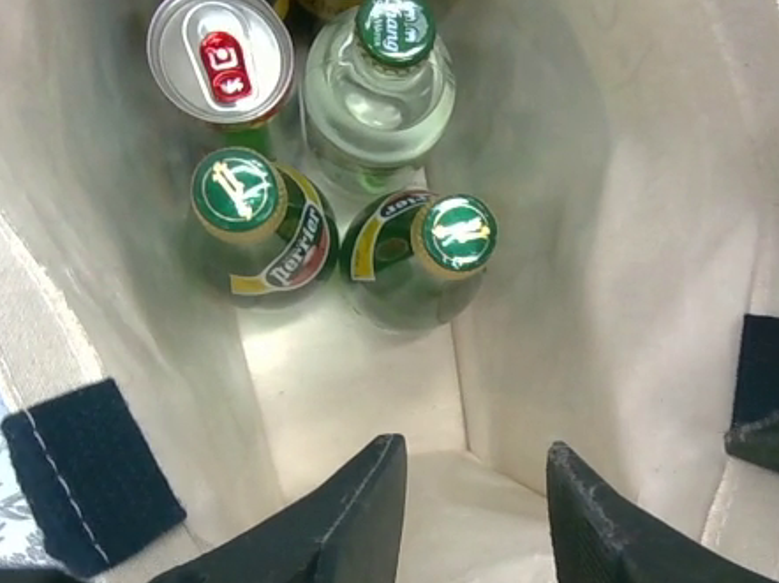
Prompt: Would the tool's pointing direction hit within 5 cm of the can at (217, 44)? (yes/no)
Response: no

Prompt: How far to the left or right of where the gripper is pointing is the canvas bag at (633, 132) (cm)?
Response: 5.3 cm right

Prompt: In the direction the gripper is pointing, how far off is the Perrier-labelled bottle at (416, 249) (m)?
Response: around 0.094 m

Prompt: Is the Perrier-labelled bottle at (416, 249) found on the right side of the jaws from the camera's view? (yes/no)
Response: no

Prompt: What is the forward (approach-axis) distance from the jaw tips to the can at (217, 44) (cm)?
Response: around 17.0 cm

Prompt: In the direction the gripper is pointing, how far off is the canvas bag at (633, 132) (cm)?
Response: around 12.5 cm

